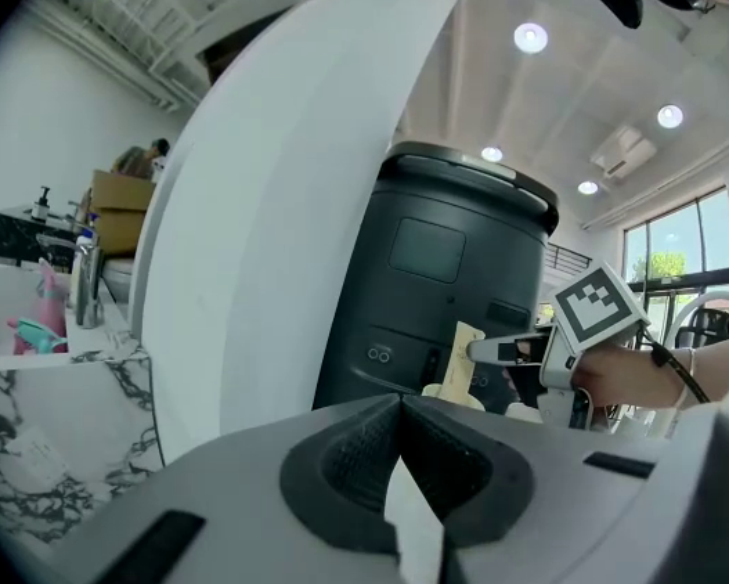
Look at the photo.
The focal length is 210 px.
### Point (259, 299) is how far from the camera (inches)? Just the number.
8.5

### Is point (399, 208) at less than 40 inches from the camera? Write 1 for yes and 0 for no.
1

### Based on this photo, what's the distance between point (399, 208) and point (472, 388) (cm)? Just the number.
44.4

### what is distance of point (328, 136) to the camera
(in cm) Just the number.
23.0

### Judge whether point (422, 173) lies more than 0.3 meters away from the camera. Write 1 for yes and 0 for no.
1

